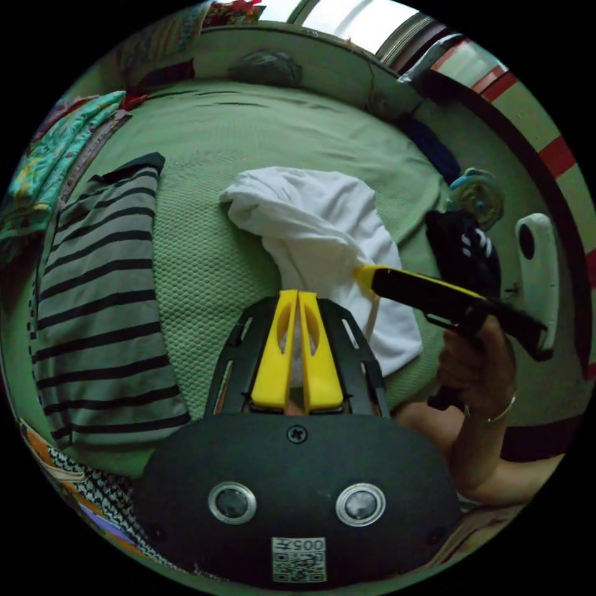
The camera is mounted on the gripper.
What's the length of the vector from the spot at (429, 173) to the spot at (429, 218) in m? Round it. 0.69m
Would the spot at (383, 229) be farther from the viewpoint than the spot at (177, 401)? (Y/N) Y
Do you think the spot at (429, 173) or the spot at (429, 218) is closer to the camera? The spot at (429, 218)
Which of these two is further from the camera: the spot at (210, 224), the spot at (380, 179)? The spot at (380, 179)
Next, the distance between the spot at (285, 264) and the spot at (210, 224). I need it in m. Round it. 0.13m
Can you tell how far the spot at (285, 264) is from the camera in m? Round it. 0.23m
Please compute the straight-line distance between the spot at (177, 401) and the spot at (383, 229). I need it in m. Round it. 0.46m
